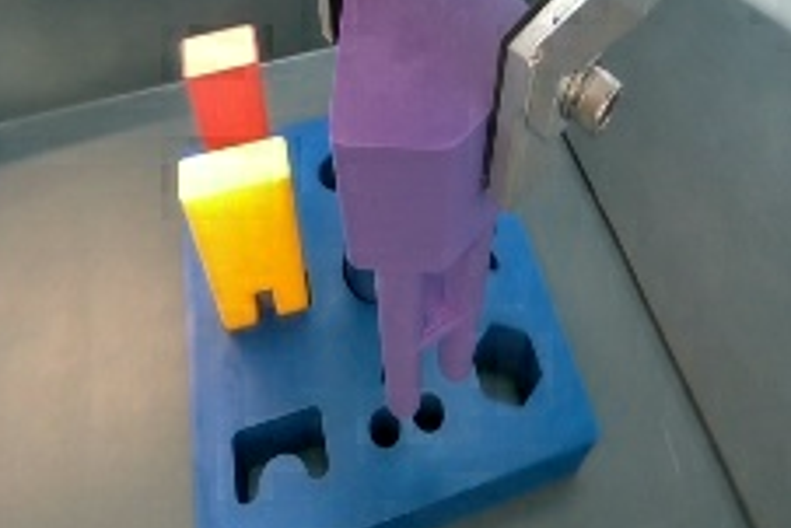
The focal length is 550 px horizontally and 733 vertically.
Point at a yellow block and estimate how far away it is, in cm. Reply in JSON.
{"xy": [239, 201], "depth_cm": 27.2}
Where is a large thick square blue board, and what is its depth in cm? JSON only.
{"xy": [260, 393], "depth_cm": 32.1}
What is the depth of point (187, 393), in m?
0.370
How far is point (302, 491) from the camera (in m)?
0.297
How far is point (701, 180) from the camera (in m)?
0.399
